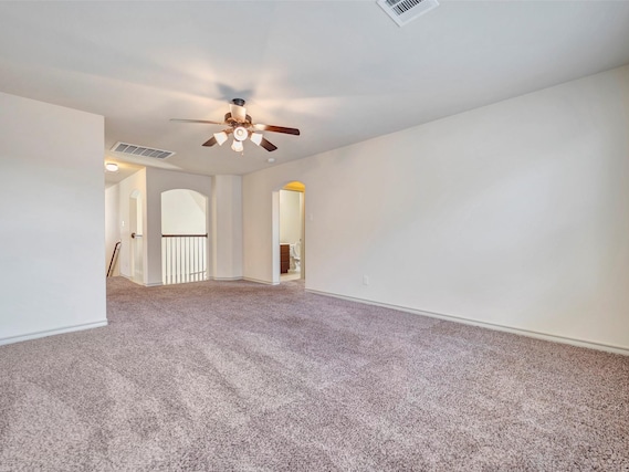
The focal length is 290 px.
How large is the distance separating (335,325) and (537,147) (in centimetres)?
283

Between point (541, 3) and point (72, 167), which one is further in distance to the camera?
point (72, 167)

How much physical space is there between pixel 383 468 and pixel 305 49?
2658 mm

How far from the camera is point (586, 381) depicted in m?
2.19

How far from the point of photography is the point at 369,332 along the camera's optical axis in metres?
3.27

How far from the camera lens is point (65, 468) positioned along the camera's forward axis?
4.34 ft

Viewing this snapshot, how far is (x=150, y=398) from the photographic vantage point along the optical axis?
74.8 inches

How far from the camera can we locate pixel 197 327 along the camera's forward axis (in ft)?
11.0

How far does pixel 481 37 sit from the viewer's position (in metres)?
2.17

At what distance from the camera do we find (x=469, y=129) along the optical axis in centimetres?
348

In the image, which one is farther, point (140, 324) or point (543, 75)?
point (140, 324)

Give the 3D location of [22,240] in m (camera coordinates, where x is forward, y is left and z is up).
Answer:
(2.90, 2.98, -0.04)

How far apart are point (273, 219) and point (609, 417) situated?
211 inches

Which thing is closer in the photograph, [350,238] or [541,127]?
[541,127]

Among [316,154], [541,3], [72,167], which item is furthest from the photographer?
[316,154]

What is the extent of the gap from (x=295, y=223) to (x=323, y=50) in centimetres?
725

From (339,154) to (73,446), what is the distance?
4.48m

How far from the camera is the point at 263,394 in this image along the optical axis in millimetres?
1979

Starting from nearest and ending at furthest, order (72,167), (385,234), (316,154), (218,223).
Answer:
(72,167) → (385,234) → (316,154) → (218,223)

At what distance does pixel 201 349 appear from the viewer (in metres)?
2.72

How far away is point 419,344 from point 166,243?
6219 mm

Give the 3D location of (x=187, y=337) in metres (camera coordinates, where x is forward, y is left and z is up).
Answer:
(3.03, 1.33, -1.06)

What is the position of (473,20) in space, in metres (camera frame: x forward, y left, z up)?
(2.01, -1.06, 1.44)
